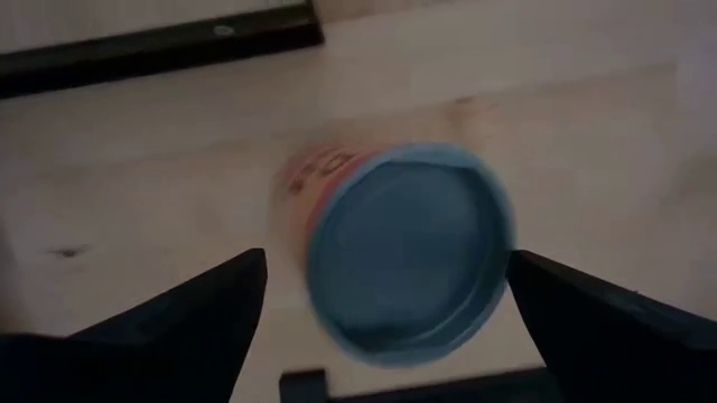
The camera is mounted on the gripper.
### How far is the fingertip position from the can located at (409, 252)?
0.8 cm

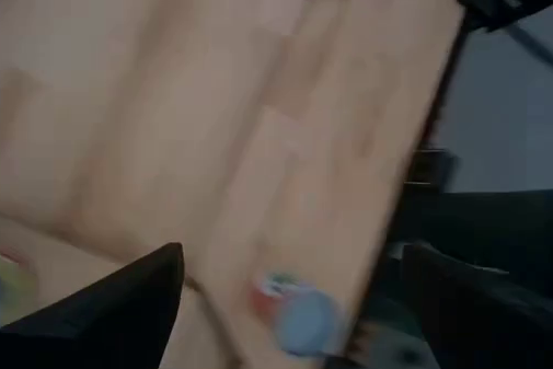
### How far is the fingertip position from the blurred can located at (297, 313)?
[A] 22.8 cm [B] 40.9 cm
A

